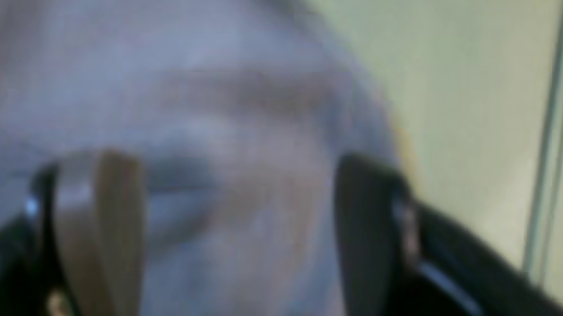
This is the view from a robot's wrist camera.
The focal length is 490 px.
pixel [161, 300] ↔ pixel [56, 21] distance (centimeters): 11.9
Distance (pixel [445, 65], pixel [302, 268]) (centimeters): 9.7
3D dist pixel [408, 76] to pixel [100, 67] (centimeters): 12.0
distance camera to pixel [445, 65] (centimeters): 20.4
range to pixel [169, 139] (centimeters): 18.9
